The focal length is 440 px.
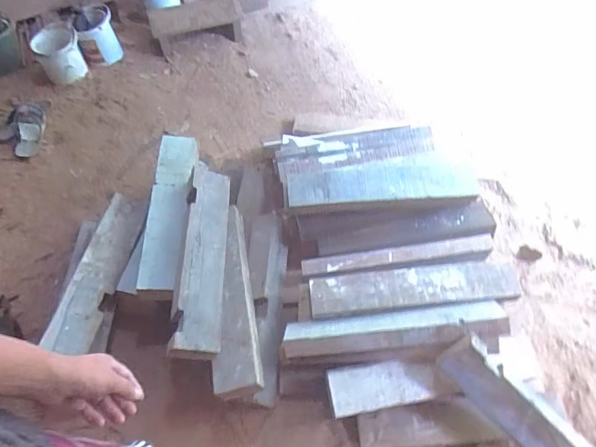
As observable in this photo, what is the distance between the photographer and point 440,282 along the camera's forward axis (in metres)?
1.156

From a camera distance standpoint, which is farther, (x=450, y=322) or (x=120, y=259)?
(x=120, y=259)

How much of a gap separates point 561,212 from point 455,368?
0.747m

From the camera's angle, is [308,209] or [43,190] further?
[43,190]

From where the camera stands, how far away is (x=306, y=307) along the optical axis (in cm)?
119.5

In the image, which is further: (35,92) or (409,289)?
(35,92)

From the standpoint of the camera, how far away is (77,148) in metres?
1.668

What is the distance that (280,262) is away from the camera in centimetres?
137.1

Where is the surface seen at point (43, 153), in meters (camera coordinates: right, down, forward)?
(-0.940, -0.258, 1.634)

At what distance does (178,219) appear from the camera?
4.063 ft

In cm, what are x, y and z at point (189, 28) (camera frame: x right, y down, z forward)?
(-47.9, -86.1, 194.9)

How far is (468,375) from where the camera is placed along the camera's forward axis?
3.398 feet

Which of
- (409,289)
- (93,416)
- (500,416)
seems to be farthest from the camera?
(409,289)

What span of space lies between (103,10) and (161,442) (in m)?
1.508

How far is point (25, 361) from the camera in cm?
49.1

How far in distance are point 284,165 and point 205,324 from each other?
1.942ft

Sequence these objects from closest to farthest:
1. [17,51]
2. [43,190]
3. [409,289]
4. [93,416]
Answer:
1. [93,416]
2. [409,289]
3. [43,190]
4. [17,51]

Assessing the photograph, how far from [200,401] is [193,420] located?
4.8 centimetres

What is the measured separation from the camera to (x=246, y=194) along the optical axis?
1.497 m

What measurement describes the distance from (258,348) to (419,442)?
466mm

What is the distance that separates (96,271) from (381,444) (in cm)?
88.4

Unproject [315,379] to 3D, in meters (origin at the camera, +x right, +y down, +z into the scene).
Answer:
(0.046, 0.417, 1.176)

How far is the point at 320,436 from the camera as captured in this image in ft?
3.730
